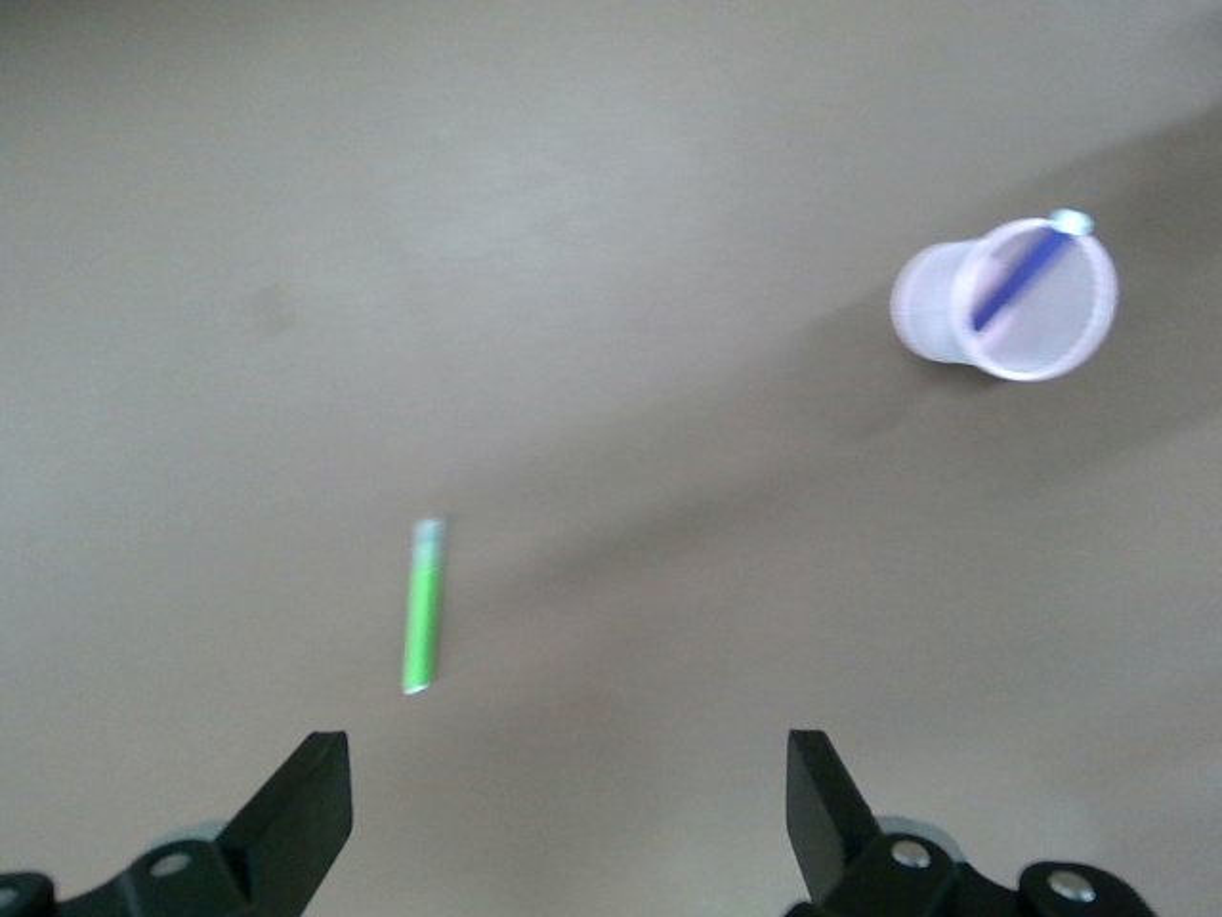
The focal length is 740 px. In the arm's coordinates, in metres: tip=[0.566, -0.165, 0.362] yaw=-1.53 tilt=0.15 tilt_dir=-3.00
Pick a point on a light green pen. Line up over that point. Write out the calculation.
Light green pen: pixel (430, 530)
Where the gripper would land: (594, 433)
Error right in the picture ≈ -0.118 m
Error up in the picture ≈ -0.066 m
Picture right, in the arm's axes = (cos(yaw), sin(yaw)) = (cos(-1.53), sin(-1.53)) = (0.041, -0.999)
Picture up, in the arm's axes = (-sin(yaw), cos(yaw)) = (0.999, 0.041)
Move = error right × picture right + error up × picture up = -0.118 × (0.041, -0.999) + (-0.066) × (0.999, 0.041) = (-0.071, 0.115) m
New position = tip + move = (0.566, -0.165) + (-0.071, 0.115) = (0.495, -0.050) m
Length of the move = √((-0.071)² + 0.115²) = 0.135 m
Already lined up (within 0.02 m)? 0.135 ≥ 0.02, so no
